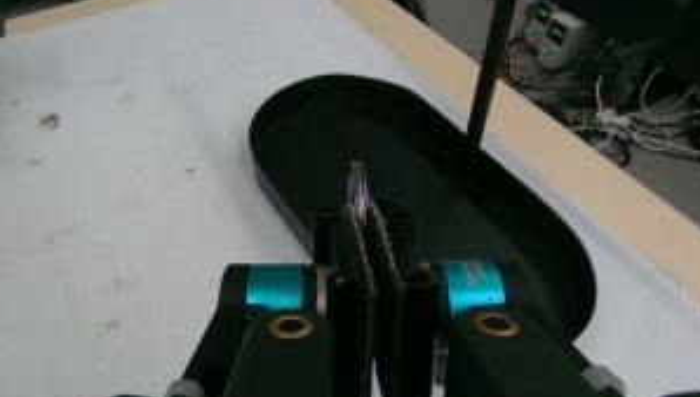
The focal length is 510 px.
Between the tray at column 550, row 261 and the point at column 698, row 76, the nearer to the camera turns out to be the point at column 698, row 76.
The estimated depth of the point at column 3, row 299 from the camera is 325 millimetres.
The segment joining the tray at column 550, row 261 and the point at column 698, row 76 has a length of 176 millimetres.
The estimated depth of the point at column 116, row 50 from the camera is 532 millimetres.
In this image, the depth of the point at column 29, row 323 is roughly 314 millimetres.
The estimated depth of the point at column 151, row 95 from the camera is 482 millimetres.
